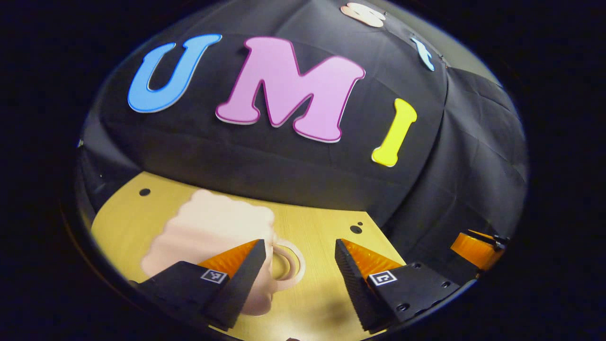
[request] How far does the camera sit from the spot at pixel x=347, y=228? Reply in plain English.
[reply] From where the picture was taken, the spot at pixel x=347, y=228 is about 23.0 inches away.
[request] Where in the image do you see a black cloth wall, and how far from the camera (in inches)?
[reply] x=284, y=166, 19.2 inches
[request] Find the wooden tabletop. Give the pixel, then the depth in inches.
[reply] x=326, y=232, 21.0 inches
